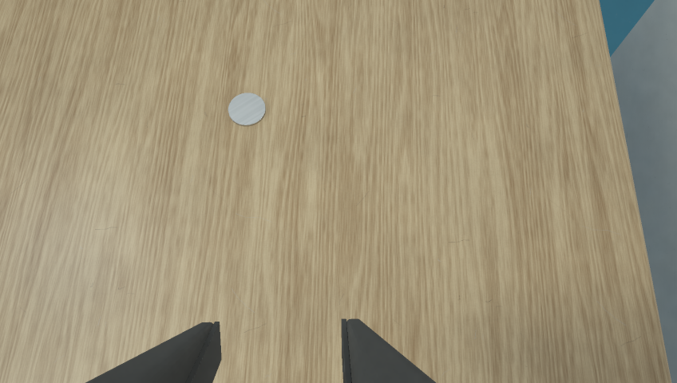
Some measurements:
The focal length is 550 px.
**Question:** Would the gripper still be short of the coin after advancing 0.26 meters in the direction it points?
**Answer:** nope

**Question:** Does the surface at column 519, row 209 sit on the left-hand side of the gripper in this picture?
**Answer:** nope

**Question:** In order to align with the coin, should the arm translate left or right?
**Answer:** left

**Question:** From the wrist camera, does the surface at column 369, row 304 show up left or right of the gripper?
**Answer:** right

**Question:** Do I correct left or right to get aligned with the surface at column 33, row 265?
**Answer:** left

